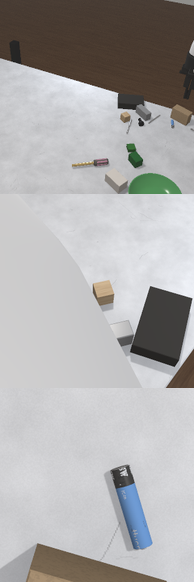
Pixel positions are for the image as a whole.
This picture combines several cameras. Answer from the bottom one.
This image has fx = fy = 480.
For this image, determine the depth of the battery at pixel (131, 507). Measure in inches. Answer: 9.8 inches
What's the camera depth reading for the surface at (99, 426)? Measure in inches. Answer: 10.0 inches
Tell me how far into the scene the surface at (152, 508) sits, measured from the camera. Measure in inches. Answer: 10.2 inches
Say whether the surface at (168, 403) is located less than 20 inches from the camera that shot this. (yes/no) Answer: Yes
